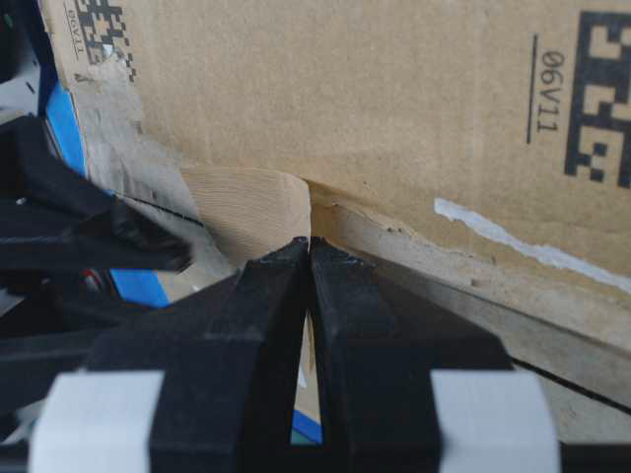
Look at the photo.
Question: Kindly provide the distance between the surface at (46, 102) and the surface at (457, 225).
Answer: 52.2 centimetres

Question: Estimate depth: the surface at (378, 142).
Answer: 13.1 centimetres

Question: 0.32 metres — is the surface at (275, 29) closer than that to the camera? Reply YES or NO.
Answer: YES

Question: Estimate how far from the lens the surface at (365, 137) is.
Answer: 13.3 centimetres

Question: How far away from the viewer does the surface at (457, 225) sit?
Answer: 12.5 centimetres

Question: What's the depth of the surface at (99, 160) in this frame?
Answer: 23.4 centimetres

